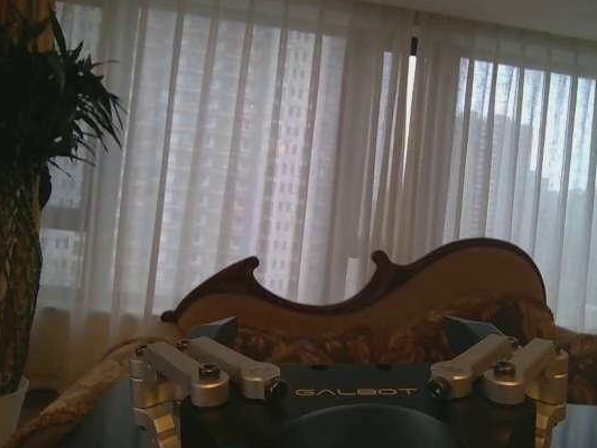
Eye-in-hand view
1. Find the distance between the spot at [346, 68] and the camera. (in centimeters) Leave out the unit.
251.2
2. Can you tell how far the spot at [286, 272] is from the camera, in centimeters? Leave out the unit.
248.6
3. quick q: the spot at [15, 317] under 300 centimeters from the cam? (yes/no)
Yes
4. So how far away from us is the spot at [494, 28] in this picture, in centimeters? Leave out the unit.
261.3
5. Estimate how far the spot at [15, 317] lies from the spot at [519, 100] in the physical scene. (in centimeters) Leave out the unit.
283.9
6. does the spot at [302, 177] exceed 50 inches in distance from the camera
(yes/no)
Yes
